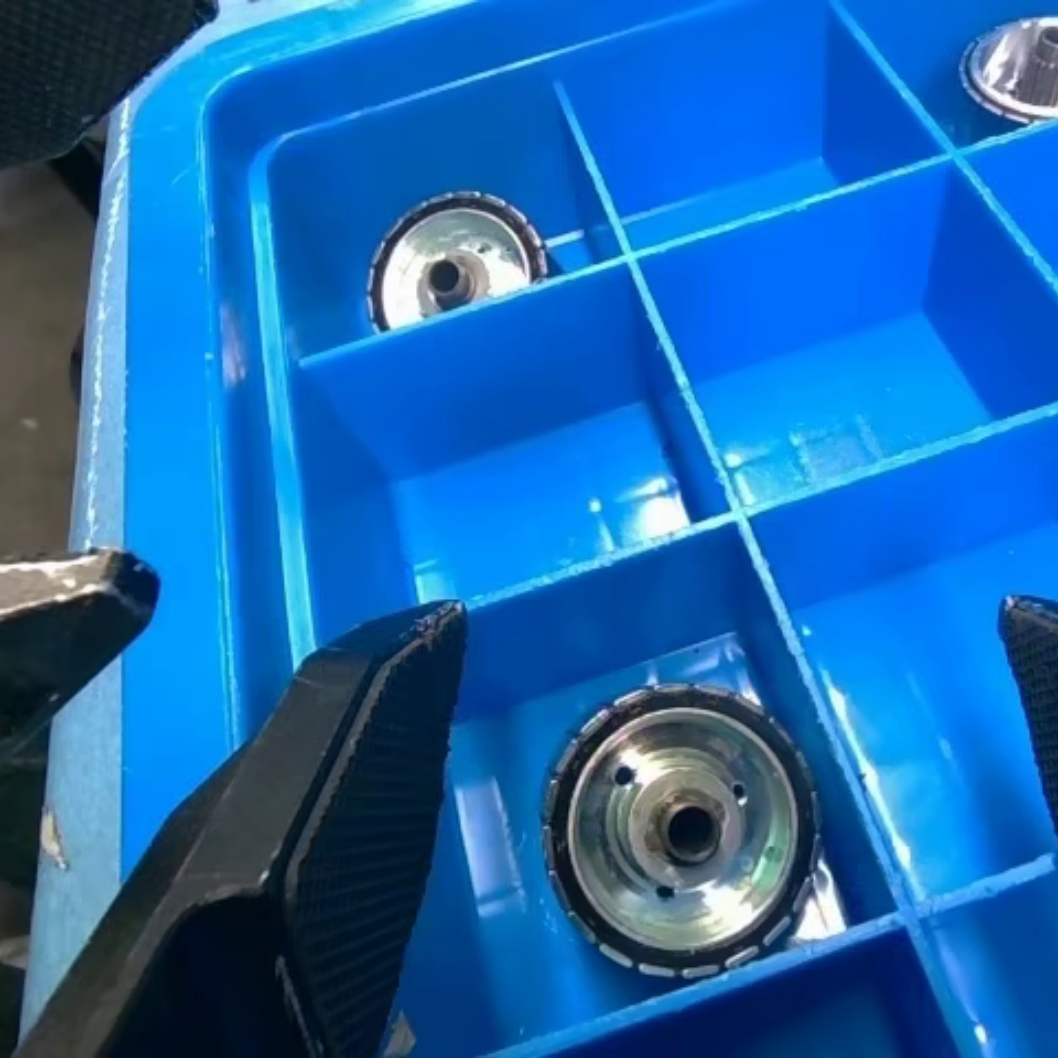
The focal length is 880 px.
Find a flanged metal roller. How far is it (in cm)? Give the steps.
Pixel: (682, 843)
Endpoints: (681, 686), (681, 975)
Size in pixels = 975 − 686 = 289 px
Real size ≈ 3.5 cm
Distance = focal length × real size / size in pixels = 880 × 3.5 / 289 = 10.7 cm
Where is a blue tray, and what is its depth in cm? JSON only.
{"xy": [873, 362], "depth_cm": 16.3}
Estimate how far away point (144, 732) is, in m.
0.101
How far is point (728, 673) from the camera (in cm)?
13.6
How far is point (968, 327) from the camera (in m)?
0.152
